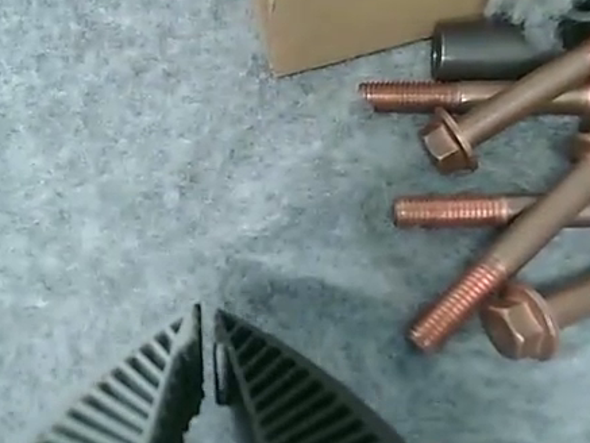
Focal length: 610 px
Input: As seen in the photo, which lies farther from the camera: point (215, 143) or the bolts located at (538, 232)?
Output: Point (215, 143).
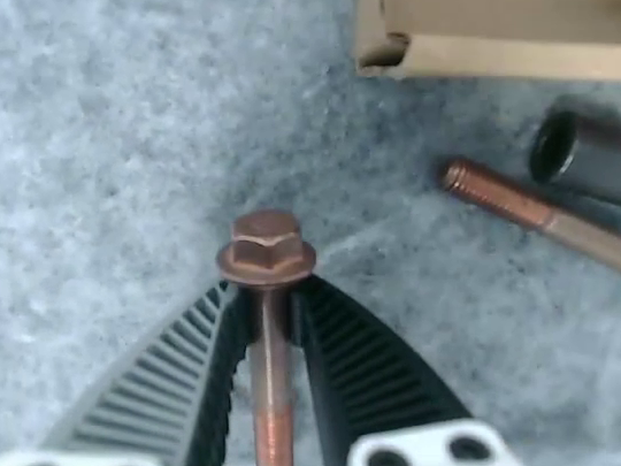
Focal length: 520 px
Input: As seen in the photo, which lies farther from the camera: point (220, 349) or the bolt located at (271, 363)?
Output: The bolt located at (271, 363).
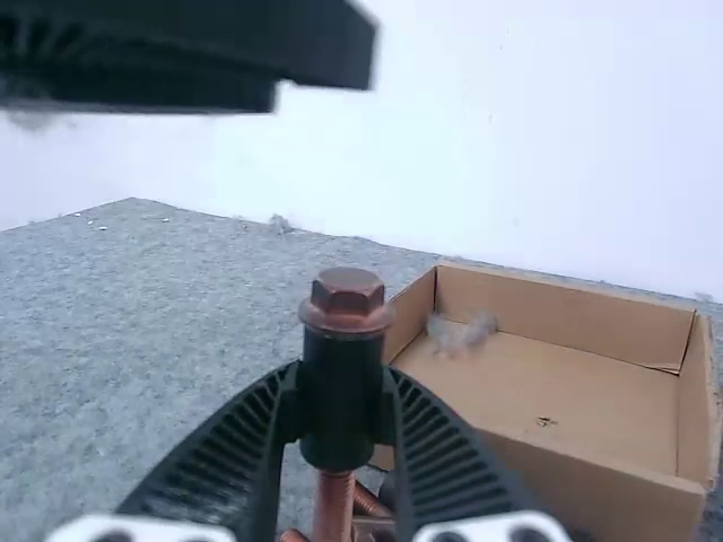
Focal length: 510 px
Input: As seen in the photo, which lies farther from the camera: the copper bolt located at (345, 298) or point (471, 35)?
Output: Point (471, 35).
